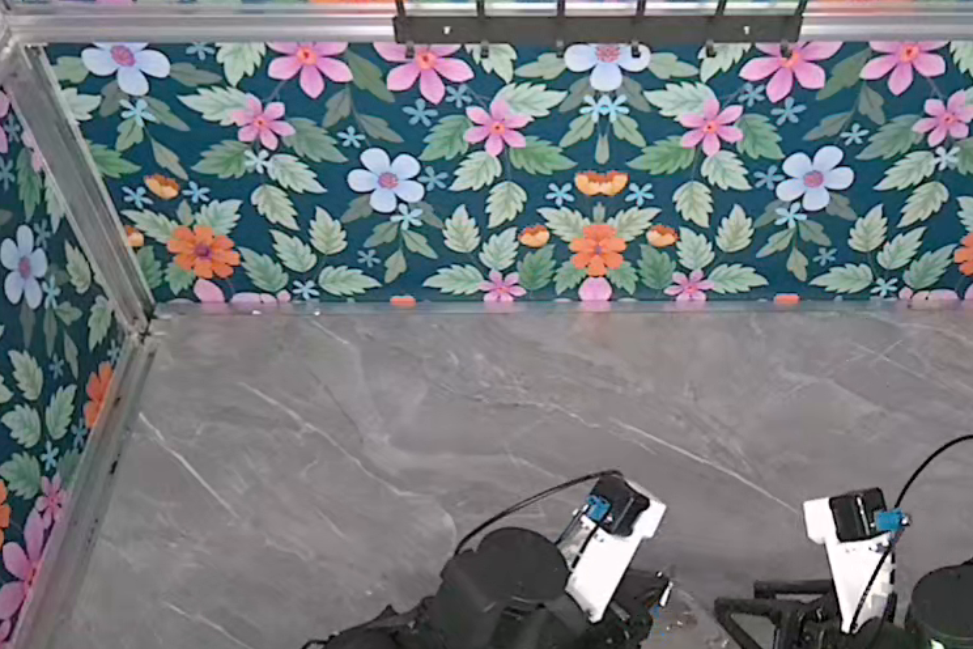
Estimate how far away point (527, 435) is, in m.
1.11
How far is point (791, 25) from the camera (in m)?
0.94
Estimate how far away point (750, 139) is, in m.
1.08
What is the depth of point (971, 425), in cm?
111.3
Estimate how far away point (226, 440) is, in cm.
110.5
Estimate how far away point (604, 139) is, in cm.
107.9
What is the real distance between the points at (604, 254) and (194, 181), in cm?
49.9
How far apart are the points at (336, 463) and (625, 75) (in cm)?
53.1
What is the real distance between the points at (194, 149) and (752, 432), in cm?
71.4
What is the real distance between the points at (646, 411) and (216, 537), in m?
0.50
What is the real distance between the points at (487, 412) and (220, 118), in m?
0.44
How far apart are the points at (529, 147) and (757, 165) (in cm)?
26.6
